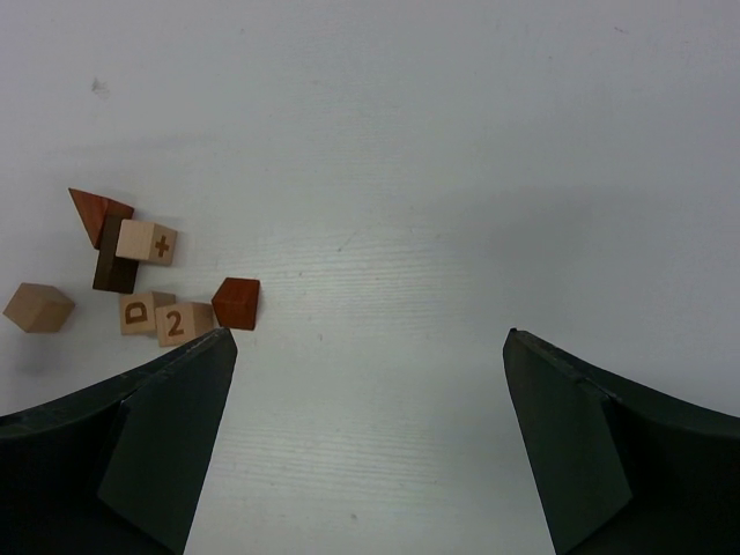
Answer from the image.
Prompt: The tower seen at (117, 271) to the point at (295, 350), how far? Measure in inches.
Response: roughly 6.1 in

Prompt: What's the depth to the tower seen at (117, 271)? Measure in inches.
Response: roughly 14.0 in

Prompt: Report the depth value at the point at (146, 386). Measure in inches.
Response: roughly 3.7 in

Prompt: In this picture, how far from the camera is the point at (535, 67)? Measure in inches.
Response: roughly 13.5 in

